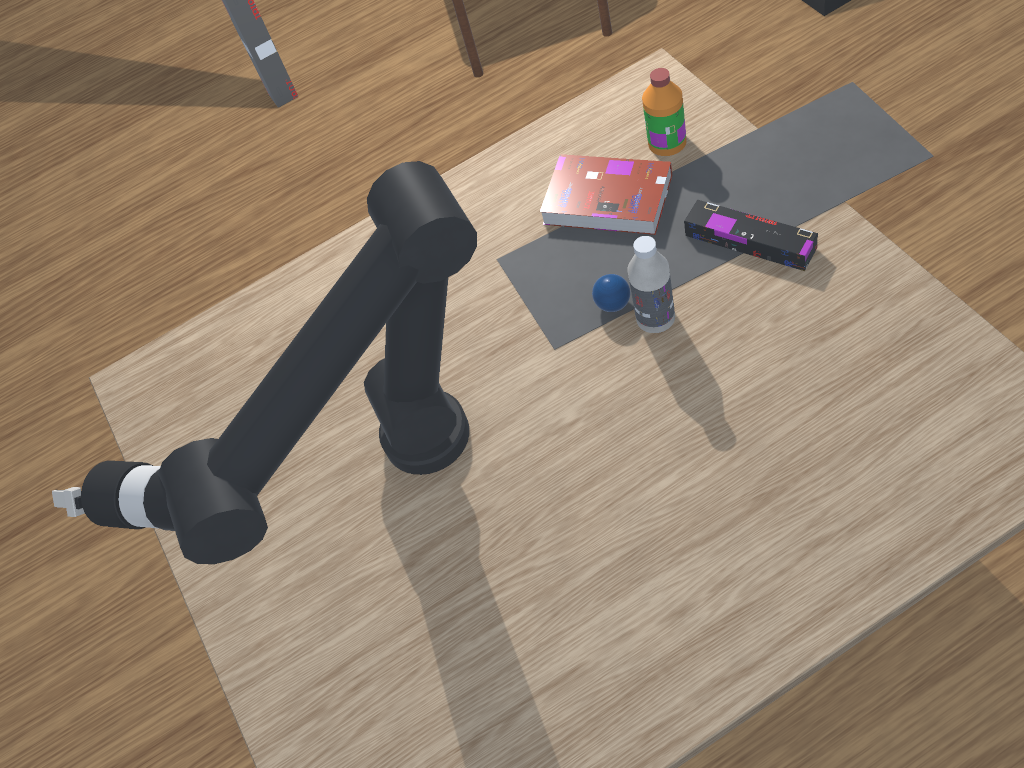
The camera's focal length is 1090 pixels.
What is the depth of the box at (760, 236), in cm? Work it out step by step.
Physical span ≈ 19.8 cm
Endpoints: (687, 216), (813, 252)
Apparent span = √((813 - 687)² + (252 - 216)²) = 131 px
Depth = focal length × physical span / apparent span = 1090 × 19.8 / 131 = 164.7 cm
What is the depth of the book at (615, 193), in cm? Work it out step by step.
Physical span ≈ 19.2 cm
Endpoints: (548, 188), (665, 198)
Apparent span = √((665 - 548)² + (198 - 188)²) = 117 px
Depth = focal length × physical span / apparent span = 1090 × 19.2 / 117 = 178.9 cm
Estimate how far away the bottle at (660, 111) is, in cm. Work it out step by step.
Physical span ≈ 6.1 cm
Endpoints: (644, 113), (683, 110)
Apparent span = √((683 - 644)² + (113 - 110)²) = 39 px
Depth = focal length × physical span / apparent span = 1090 × 6.1 / 39 = 170.5 cm
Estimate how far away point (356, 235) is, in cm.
184.1
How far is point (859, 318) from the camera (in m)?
1.55
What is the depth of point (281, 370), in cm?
122.6
